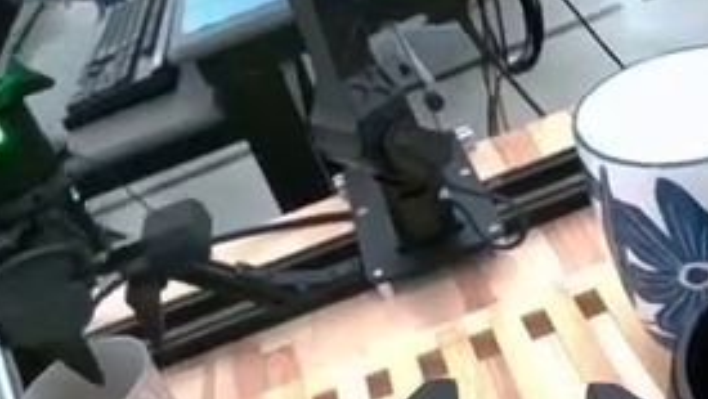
Please report the distance between the lens and the point at <351, 230>.
Answer:
0.815 m
Where along the depth axis is the point at <230, 81>, counting from the camera?
Answer:
1.053 m
Give me the range from the camera to the point at <639, 171>.
Answer:
0.274 m
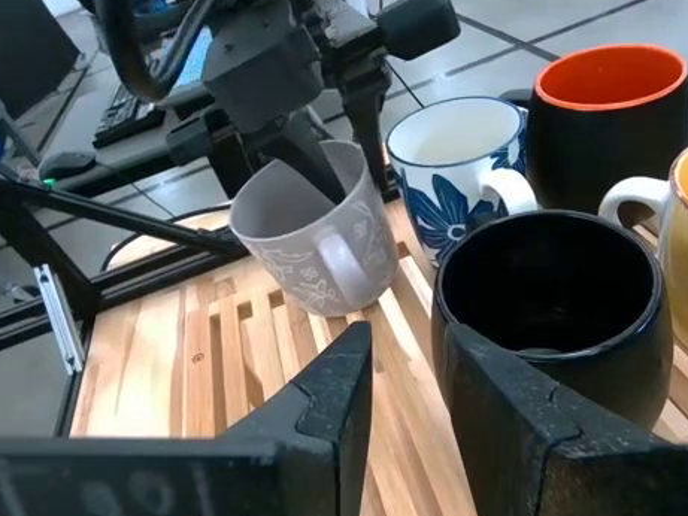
Please report the distance between the lens and the point at <605, 102>.
Answer:
0.330 m
Where along the depth axis is the point at <441, 149>, counting from the camera?
Answer:
0.298 m
Give me the range from the camera to the point at <652, 35>.
Answer:
2.752 m
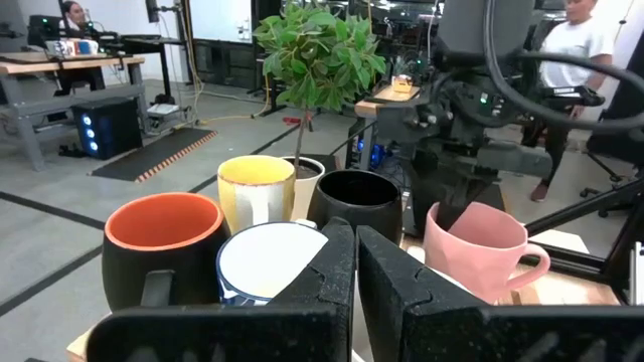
Please report the distance between the lens and the point at <68, 222>.
Answer:
2.263 m
Where along the depth axis is the point at <459, 189>, counting from the camera?
Answer:
0.303 m
Give me the range from the camera to the point at <138, 122>.
Answer:
3.537 m
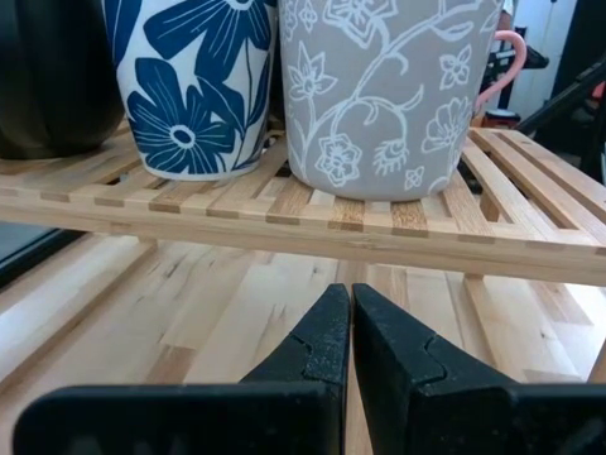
Please report the distance between the lens and the point at <157, 162>.
Answer:
0.222 m
Where along the depth axis is the point at <299, 344>, counting from the camera?
Answer:
0.071 m
Give me the range from the camera to the point at <212, 273>.
Answer:
0.477 m
